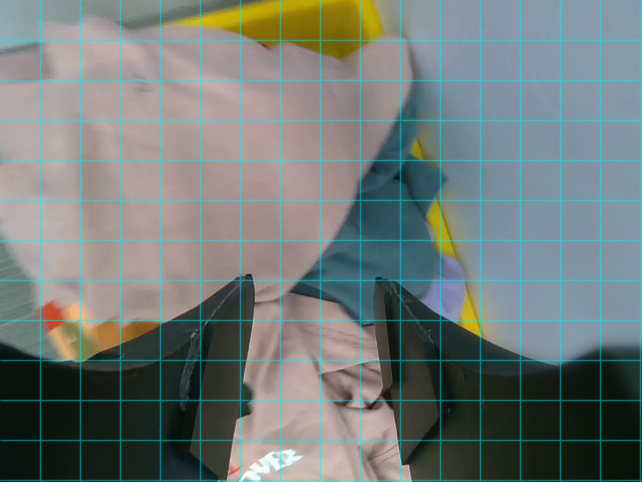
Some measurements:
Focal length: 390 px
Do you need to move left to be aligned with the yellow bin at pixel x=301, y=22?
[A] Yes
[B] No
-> [A] Yes
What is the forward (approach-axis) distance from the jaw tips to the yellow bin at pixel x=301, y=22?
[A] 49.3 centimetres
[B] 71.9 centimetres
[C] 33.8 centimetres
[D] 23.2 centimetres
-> [D] 23.2 centimetres
